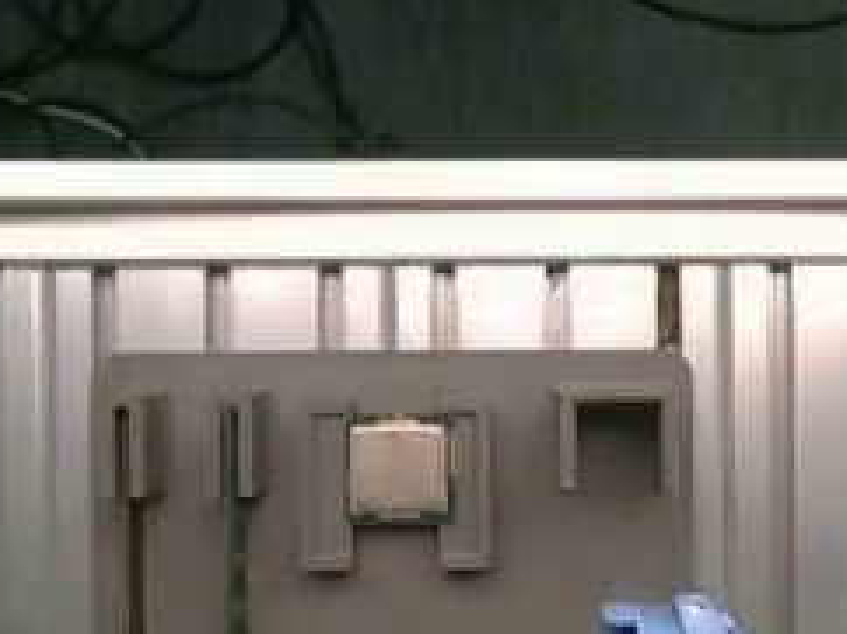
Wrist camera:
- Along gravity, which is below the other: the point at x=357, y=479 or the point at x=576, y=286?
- The point at x=576, y=286 is lower.
